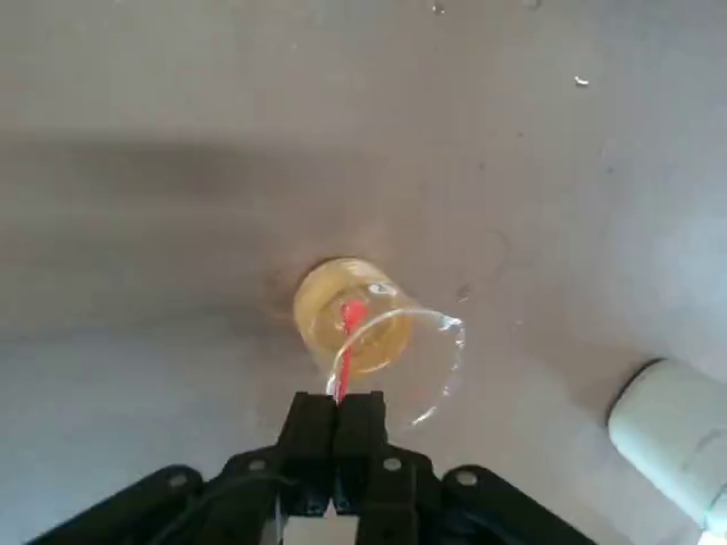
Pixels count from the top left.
- nearer to lens (point (571, 246) / the measuring cup located at (392, 345)): measuring cup located at (392, 345)
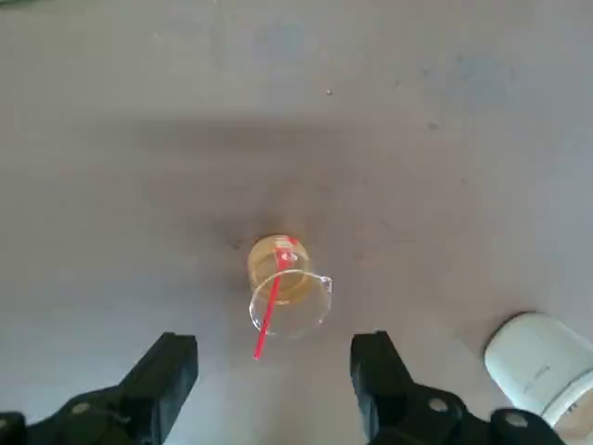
- nearer to lens (the red stick located at (268, 318) / point (566, 206)): red stick located at (268, 318)
